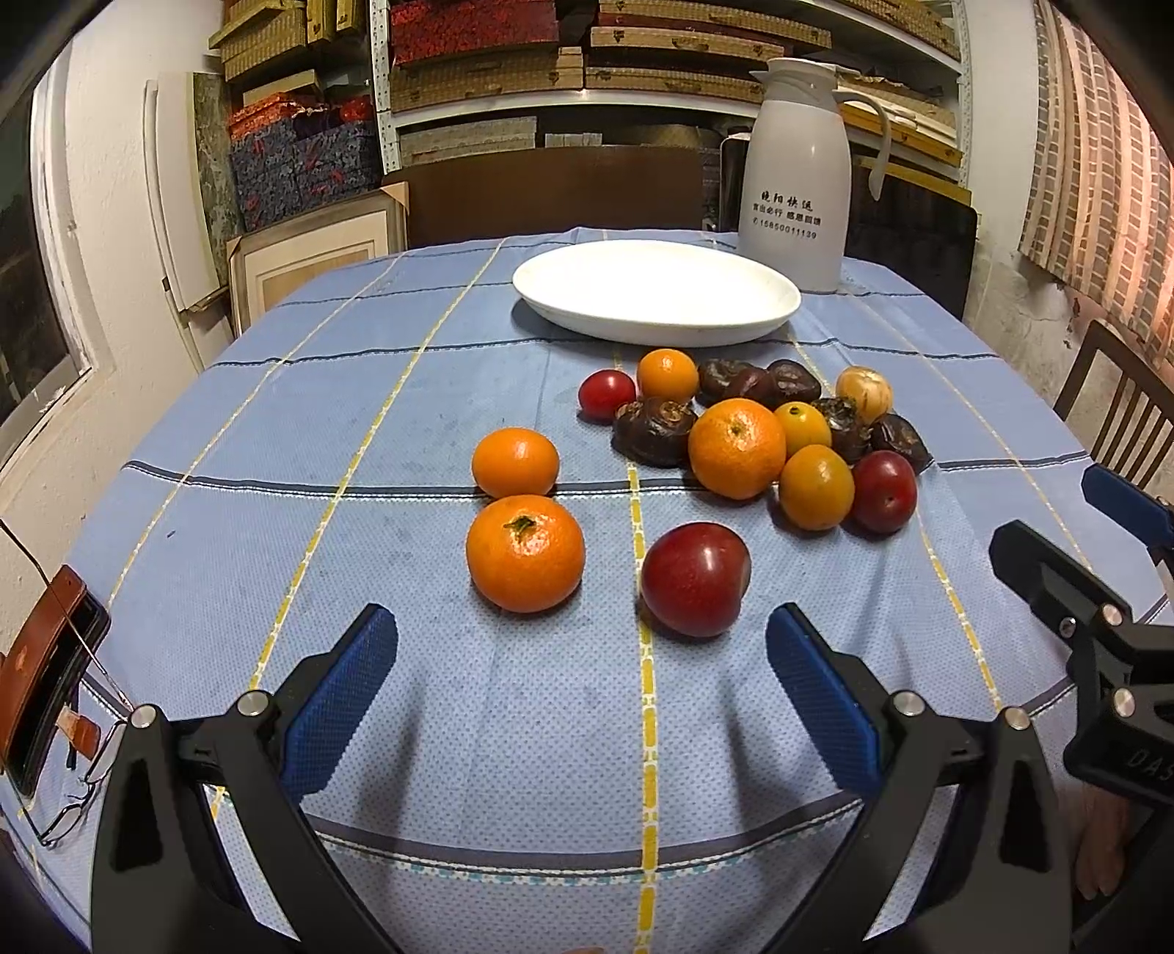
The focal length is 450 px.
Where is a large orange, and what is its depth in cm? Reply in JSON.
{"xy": [523, 544], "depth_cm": 15.1}
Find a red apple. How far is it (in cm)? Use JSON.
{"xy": [695, 577], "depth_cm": 14.4}
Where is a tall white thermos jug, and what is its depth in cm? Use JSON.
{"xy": [797, 187], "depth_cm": 38.1}
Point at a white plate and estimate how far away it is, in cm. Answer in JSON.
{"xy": [633, 293], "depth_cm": 40.9}
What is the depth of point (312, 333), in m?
0.404
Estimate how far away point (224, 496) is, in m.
0.225
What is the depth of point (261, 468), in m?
0.244
